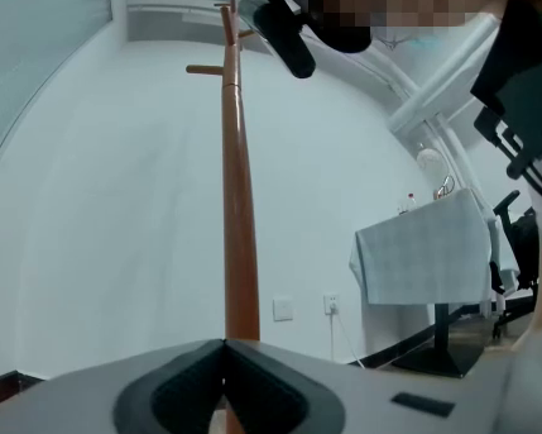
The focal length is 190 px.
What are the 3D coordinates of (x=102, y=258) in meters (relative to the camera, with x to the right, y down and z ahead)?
(-0.589, 0.131, 0.496)

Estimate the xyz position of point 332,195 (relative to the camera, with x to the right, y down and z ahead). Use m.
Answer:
(0.307, -0.109, 0.976)

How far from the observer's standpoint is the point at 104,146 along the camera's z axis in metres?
0.665

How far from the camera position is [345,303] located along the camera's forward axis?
753mm

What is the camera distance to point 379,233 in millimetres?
792

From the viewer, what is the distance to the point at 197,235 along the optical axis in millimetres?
675

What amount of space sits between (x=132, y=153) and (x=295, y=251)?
827 mm

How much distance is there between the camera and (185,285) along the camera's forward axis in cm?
58.5

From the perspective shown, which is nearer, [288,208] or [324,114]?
[288,208]

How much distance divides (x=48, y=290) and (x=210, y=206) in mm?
715

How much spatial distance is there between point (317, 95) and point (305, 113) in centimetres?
37.2

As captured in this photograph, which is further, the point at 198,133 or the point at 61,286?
the point at 198,133

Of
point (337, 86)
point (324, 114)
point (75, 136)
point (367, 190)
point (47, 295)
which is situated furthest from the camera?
point (337, 86)

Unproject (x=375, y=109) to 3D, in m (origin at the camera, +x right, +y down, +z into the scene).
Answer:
(1.092, -1.095, 1.846)

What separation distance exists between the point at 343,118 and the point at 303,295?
1.322m

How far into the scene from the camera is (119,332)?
16.68 inches

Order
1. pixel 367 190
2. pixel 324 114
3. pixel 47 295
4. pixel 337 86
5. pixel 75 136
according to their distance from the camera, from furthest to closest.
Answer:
1. pixel 337 86
2. pixel 324 114
3. pixel 367 190
4. pixel 75 136
5. pixel 47 295

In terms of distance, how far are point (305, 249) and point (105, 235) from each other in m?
0.783

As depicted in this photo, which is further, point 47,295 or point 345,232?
point 345,232

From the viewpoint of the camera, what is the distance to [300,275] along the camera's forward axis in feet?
2.362

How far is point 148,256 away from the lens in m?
0.572

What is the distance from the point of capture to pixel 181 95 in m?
0.958

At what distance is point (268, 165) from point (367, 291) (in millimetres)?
710
